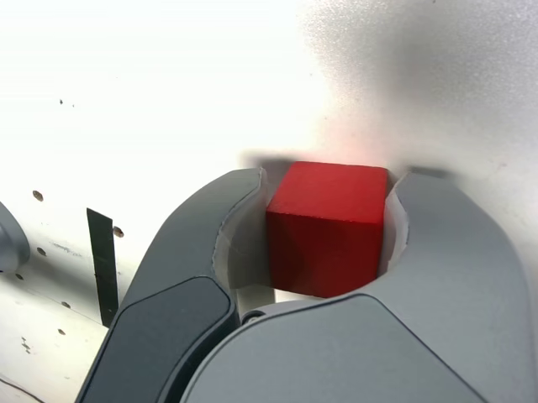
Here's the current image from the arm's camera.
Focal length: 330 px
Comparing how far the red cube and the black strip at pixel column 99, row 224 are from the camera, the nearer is the red cube.
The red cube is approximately 1.5 inches in width.
